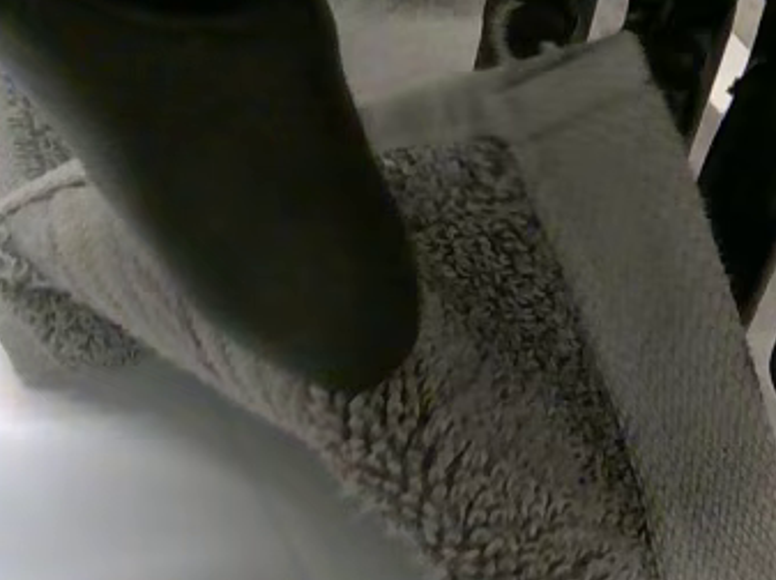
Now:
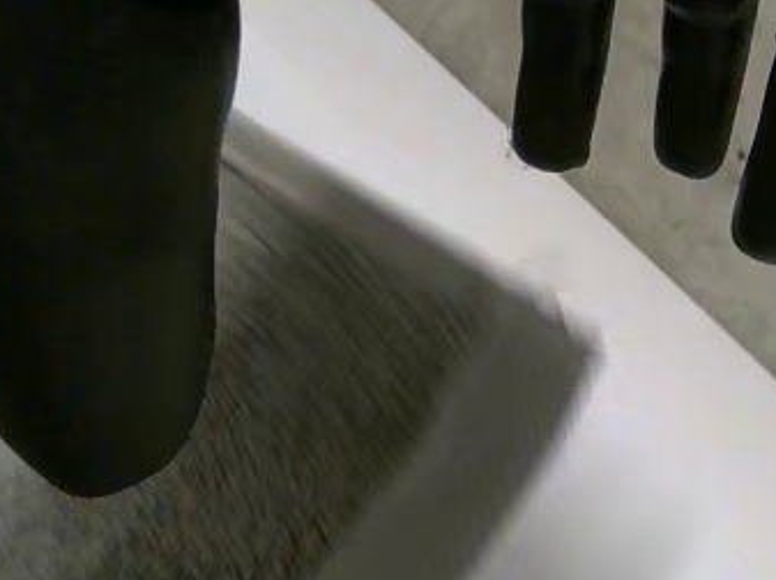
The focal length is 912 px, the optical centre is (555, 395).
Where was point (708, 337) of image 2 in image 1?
out of view
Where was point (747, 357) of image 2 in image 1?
out of view
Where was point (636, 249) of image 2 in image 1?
out of view
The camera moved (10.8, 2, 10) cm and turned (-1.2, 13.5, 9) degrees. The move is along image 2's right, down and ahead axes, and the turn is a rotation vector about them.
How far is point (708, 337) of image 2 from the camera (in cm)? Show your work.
In image 1: out of view, so can't triangulate
Estimated depth ≈ 48.9 cm
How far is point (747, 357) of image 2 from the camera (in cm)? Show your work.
In image 1: out of view, so can't triangulate
Estimated depth ≈ 49.9 cm
